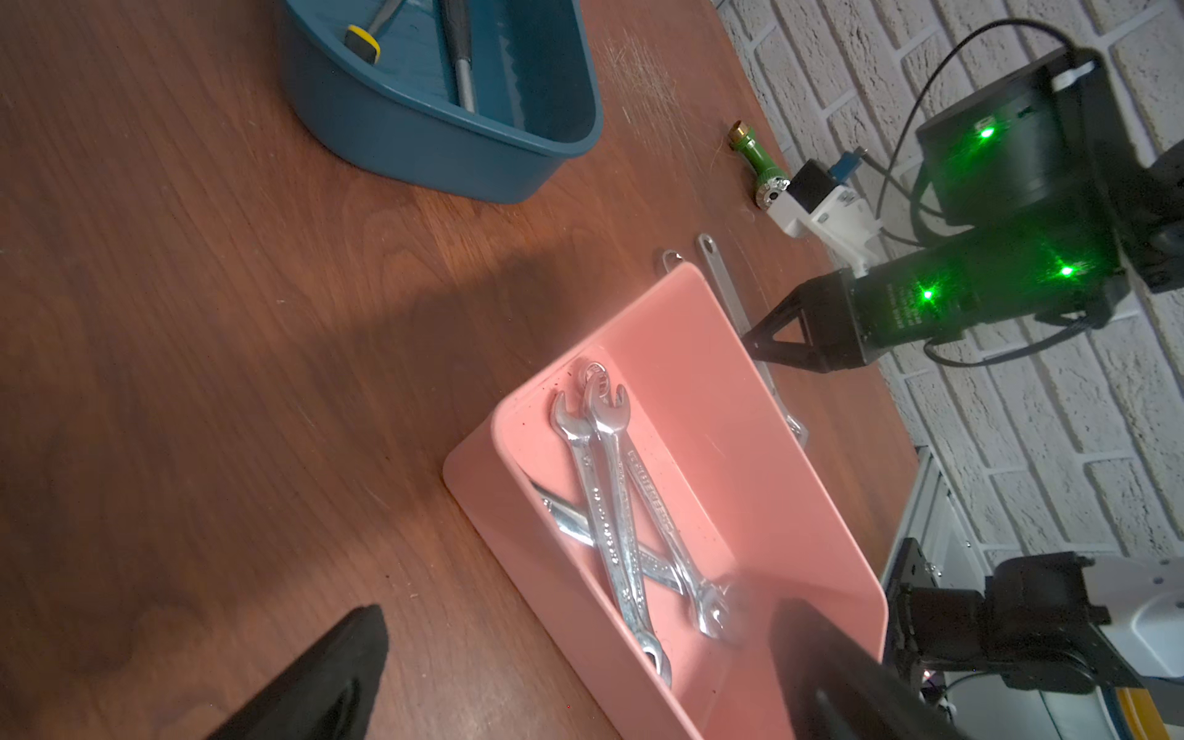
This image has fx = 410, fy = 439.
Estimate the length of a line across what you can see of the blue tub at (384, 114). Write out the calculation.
Real size ≈ 15.7 cm
Edges: (290, 101), (600, 101)
Apparent size = 600 - 290 = 310 px
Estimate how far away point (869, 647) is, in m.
0.235
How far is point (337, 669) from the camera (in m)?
0.073
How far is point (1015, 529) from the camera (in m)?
0.618
